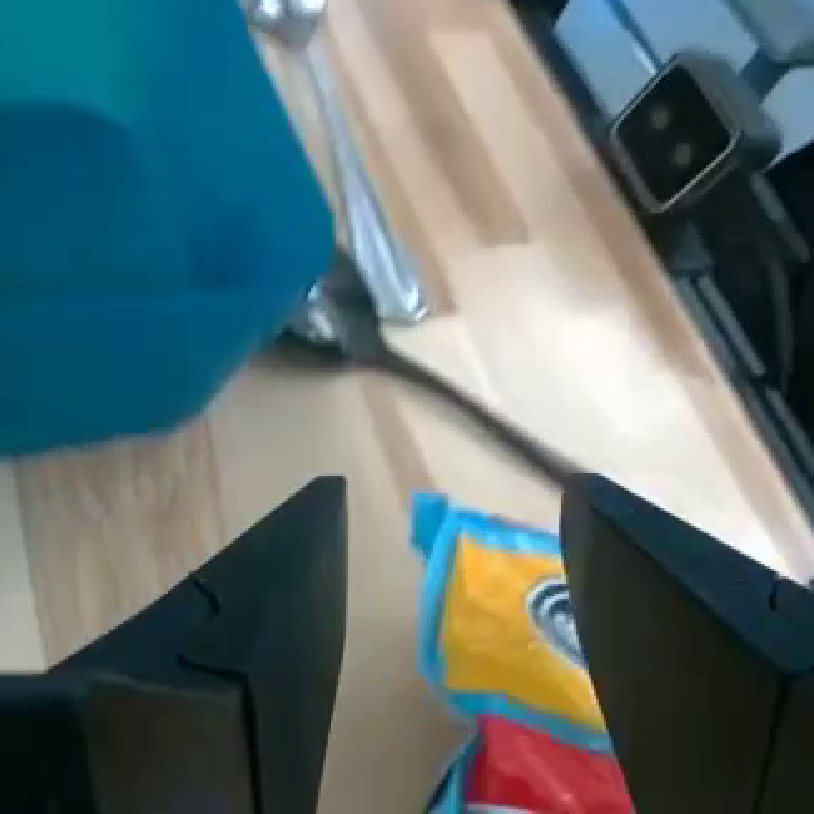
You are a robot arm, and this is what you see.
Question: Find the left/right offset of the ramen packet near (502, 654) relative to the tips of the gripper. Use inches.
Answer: right: 0.4 inches

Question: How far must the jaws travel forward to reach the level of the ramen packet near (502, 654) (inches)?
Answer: 1.1 inches

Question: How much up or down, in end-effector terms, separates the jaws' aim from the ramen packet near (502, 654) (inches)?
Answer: down: 1.8 inches

